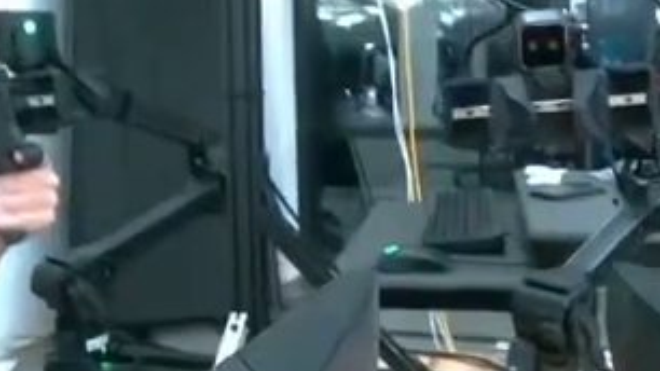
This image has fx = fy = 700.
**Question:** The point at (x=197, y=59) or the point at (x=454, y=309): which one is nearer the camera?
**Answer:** the point at (x=454, y=309)

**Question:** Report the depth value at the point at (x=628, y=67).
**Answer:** 597mm

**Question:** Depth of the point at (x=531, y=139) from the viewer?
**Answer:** 600mm

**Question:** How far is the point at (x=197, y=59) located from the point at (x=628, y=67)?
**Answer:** 3100mm

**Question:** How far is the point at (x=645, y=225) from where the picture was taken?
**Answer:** 853mm

